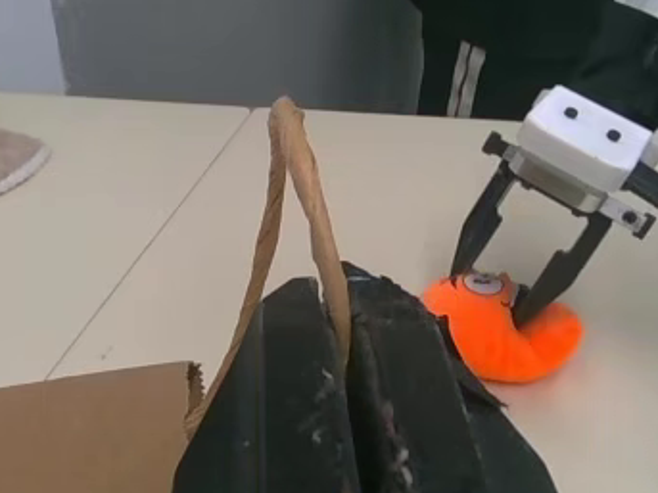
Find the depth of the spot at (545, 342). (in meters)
Approximately 0.422 m
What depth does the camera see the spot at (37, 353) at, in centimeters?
Approximately 45.4 cm
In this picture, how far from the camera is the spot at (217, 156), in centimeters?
Approximately 69.3 cm
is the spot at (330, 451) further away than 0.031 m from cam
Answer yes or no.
Yes
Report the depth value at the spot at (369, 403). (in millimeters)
Approximately 67 mm
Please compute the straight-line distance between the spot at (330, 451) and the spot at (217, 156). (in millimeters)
Approximately 648 mm
